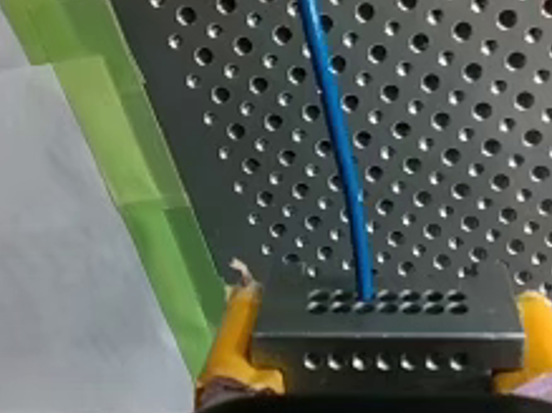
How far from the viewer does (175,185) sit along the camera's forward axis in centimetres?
41.0

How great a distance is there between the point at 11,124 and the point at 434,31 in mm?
222

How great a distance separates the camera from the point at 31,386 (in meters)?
0.532

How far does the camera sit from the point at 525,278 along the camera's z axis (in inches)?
15.69

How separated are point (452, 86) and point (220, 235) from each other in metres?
0.151

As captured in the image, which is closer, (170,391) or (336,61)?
(336,61)

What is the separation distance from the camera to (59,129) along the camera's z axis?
408 mm

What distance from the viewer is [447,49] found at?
34.2 centimetres

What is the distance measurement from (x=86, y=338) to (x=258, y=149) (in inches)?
7.27

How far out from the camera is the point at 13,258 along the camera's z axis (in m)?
0.468

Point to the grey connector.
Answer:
[386, 323]

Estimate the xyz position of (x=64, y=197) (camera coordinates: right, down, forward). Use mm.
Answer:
(-114, -5, 432)

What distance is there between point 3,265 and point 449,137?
27.5 cm

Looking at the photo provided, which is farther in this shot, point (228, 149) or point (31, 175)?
point (31, 175)

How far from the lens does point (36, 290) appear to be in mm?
479

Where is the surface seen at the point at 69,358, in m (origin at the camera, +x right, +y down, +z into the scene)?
(-0.130, 0.097, 0.505)

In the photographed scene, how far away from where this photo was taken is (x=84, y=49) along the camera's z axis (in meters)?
0.379

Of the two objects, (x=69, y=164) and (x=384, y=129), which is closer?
(x=384, y=129)
